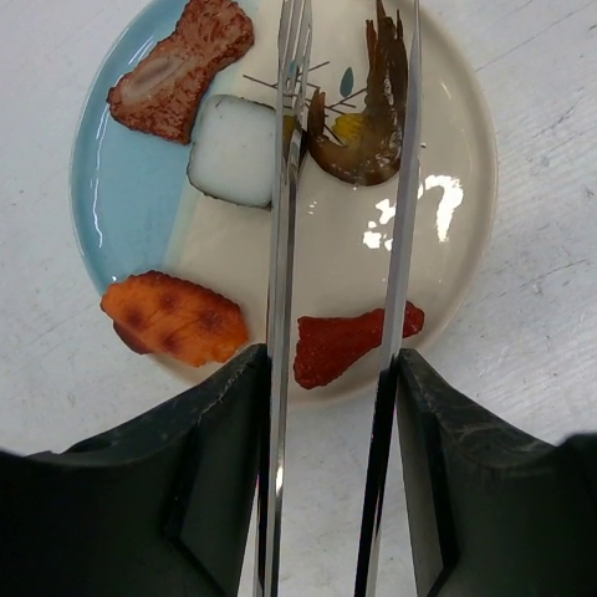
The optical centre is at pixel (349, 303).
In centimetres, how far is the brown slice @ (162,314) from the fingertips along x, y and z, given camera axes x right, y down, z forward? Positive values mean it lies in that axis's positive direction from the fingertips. -8.3, -1.2, 7.9
